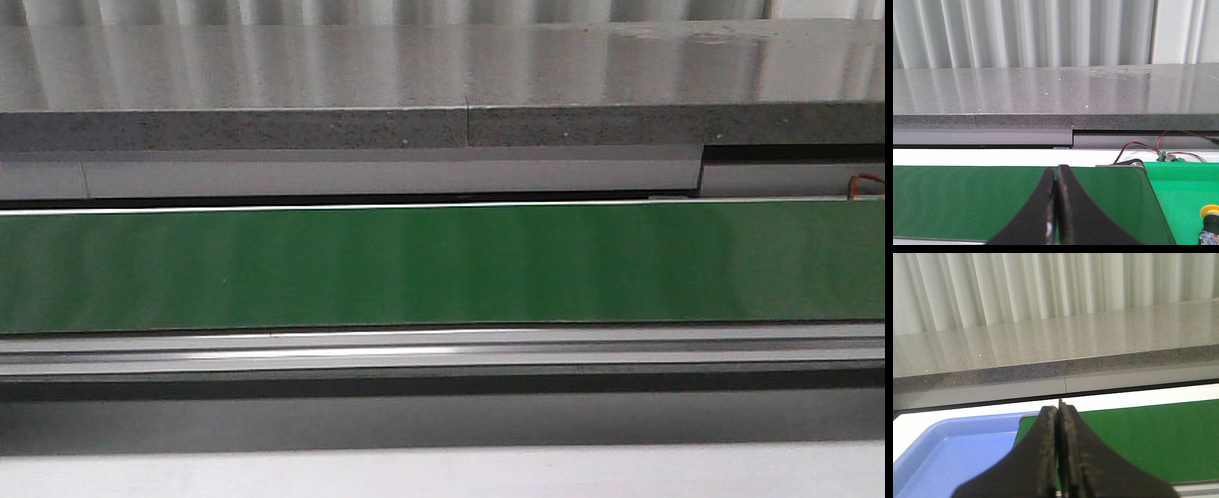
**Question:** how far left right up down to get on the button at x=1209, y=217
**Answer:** right by 20.8cm, down by 17.9cm

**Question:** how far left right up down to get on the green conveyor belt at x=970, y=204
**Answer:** left by 11.5cm, down by 15.4cm

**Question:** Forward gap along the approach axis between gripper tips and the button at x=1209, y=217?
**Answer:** 18.0cm

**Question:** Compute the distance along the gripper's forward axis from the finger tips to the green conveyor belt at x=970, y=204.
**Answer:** 17.2cm

